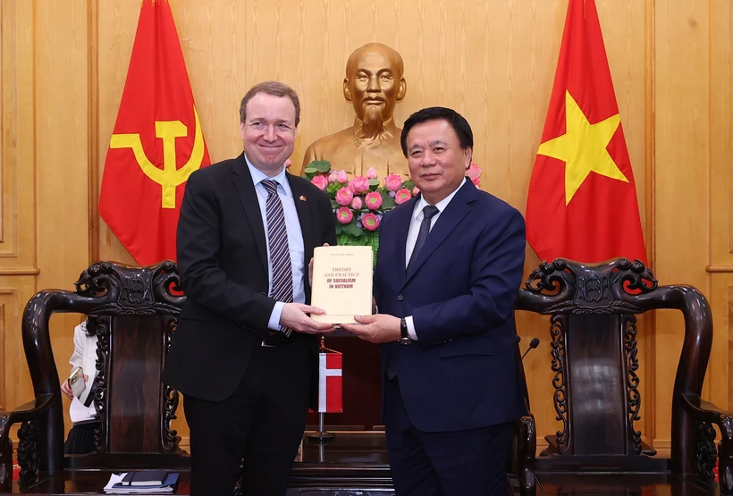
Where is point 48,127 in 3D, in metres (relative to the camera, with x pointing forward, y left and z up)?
(3.97, 1.78, 0.68)

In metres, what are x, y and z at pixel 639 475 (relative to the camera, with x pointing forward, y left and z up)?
(2.30, -0.89, -0.74)

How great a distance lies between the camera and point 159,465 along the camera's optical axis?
7.78ft

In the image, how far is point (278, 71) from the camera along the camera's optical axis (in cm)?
414

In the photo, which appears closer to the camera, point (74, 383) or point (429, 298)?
point (429, 298)

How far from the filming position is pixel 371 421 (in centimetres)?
311

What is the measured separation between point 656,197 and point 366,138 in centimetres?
165

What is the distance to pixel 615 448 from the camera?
2.34m

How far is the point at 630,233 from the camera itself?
376 cm

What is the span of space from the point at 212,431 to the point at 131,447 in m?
0.62

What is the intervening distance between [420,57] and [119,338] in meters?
2.50

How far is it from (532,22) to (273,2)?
59.2 inches

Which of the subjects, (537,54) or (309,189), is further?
(537,54)

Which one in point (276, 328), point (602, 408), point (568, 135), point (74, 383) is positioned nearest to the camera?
point (276, 328)

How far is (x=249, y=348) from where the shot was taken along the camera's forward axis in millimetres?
1945

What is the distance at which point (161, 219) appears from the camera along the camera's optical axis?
389cm

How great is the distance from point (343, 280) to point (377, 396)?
4.30ft

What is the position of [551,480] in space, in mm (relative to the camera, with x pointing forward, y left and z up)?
(2270, -595, -745)

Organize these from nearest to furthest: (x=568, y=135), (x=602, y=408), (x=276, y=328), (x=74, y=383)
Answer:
(x=276, y=328)
(x=602, y=408)
(x=74, y=383)
(x=568, y=135)

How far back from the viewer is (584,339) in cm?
241

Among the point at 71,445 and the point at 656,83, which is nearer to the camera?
the point at 71,445

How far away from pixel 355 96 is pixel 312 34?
0.61 metres

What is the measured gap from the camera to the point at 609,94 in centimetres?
383
